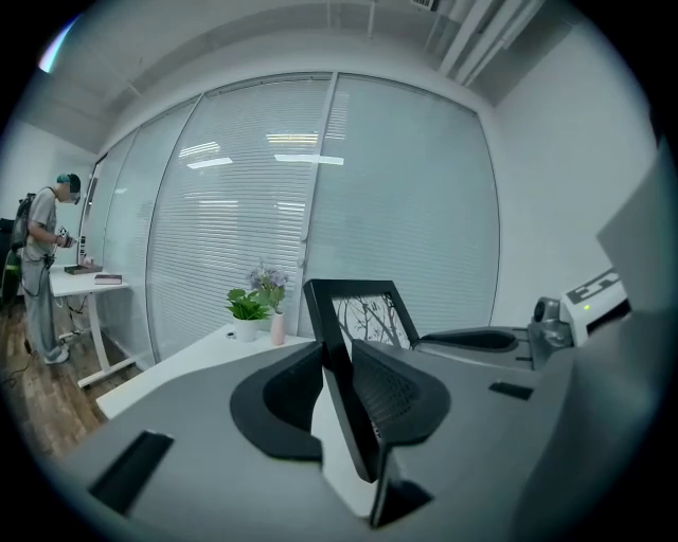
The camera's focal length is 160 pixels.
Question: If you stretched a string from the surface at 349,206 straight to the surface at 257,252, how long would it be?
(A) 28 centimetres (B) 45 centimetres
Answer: B

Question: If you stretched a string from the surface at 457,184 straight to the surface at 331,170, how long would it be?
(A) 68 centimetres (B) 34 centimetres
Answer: A

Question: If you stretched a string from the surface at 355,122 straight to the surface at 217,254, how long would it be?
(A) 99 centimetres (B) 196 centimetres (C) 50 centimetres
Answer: A

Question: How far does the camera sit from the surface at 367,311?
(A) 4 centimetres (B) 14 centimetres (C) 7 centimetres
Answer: B

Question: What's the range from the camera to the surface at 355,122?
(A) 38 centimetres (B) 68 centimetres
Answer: B

